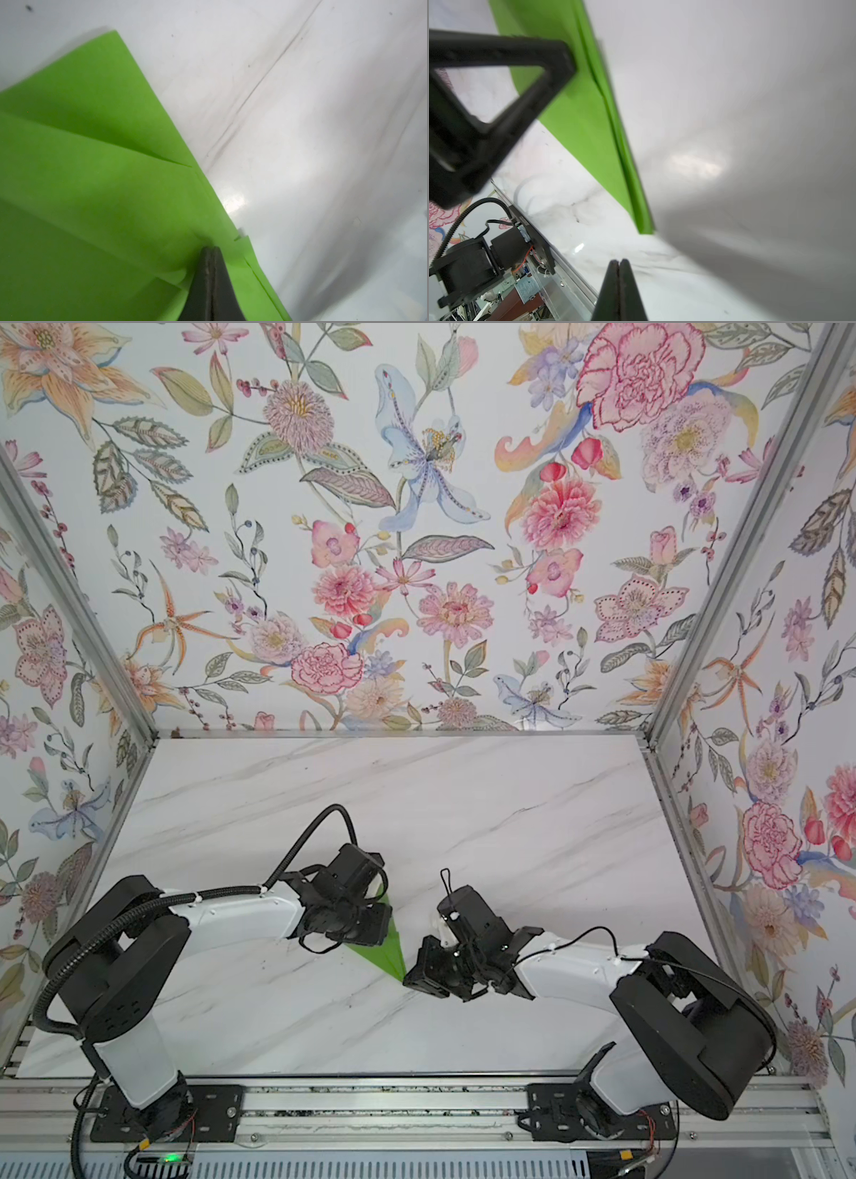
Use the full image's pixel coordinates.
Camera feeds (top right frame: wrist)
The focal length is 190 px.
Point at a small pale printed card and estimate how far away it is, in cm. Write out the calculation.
Location: (528, 289)
Edge pixels: (520, 278), (533, 297)
Span in the image = sqrt((533 - 520)**2 + (297 - 278)**2) = 23 px
Actual span ~ 8.4 cm
Depth = focal length * actual span / span in the image = 190 * 8.4 / 23 = 69.4 cm
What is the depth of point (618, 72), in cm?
8.1
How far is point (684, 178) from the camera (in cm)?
7.8
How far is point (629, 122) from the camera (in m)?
0.09
